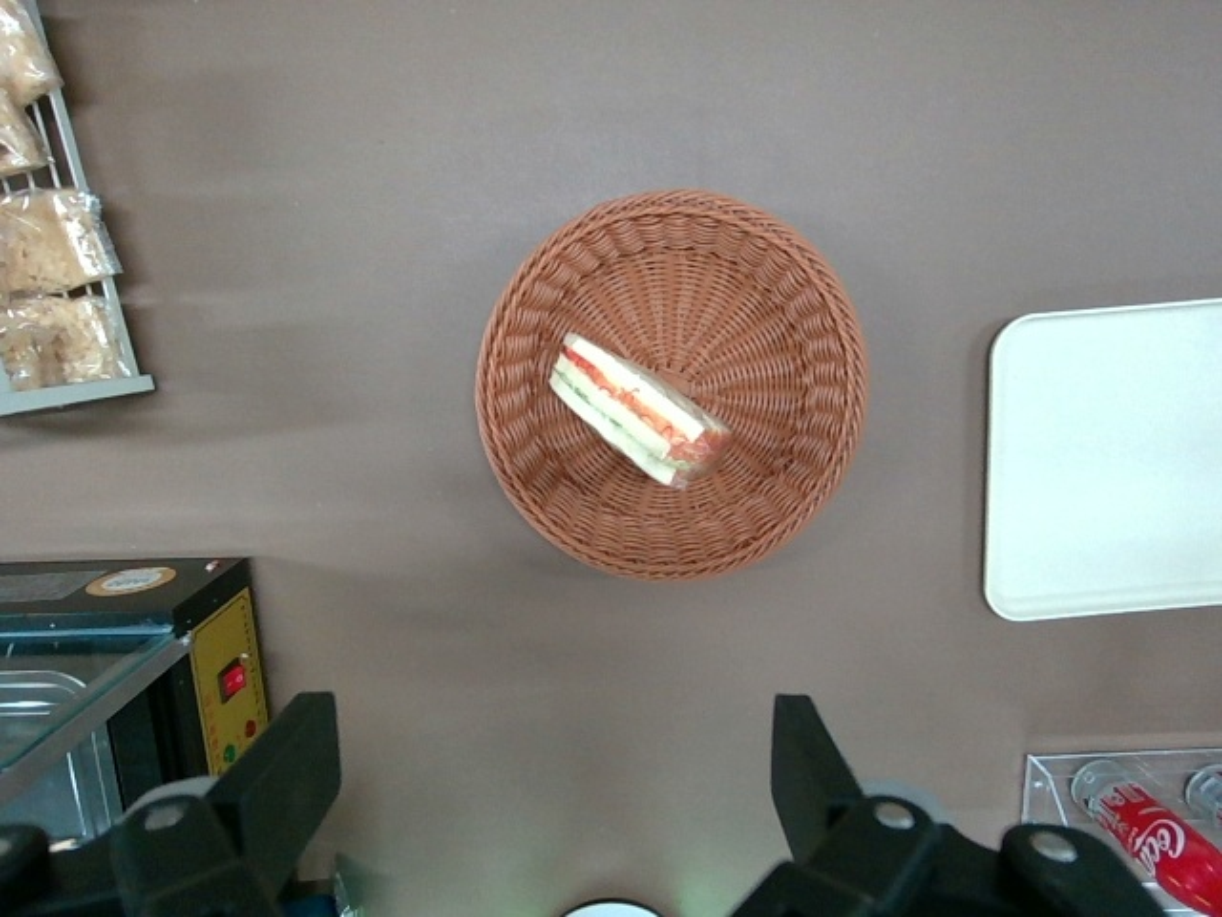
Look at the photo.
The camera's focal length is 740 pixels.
Width of the round reddish-brown wicker basket please. Around 11.5 inches, I'd say.
Could you figure out which of the cream tray and the sandwich is farther away? the cream tray
What would you say the width of the sandwich is? My estimate is 2.2 inches.
Estimate depth: the round reddish-brown wicker basket. Maybe 22.8 inches.
